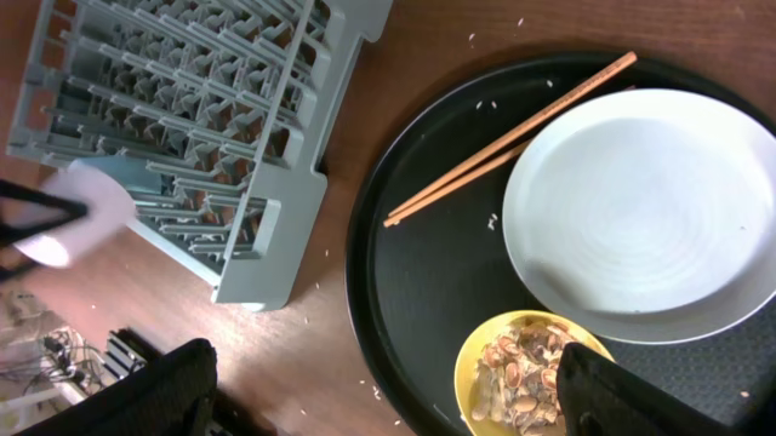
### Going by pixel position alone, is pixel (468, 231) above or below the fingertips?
above

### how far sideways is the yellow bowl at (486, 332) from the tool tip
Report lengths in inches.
right 3.3

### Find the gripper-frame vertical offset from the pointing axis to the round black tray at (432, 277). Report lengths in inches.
down 5.4

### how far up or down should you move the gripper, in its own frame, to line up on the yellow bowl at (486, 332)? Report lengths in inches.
down 5.9

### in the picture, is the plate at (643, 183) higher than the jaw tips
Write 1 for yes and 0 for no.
1

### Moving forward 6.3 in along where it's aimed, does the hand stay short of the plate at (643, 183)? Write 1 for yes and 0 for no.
1

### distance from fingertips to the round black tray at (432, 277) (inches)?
11.3

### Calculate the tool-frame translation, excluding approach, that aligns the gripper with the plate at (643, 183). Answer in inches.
right 7.8 and down 1.2

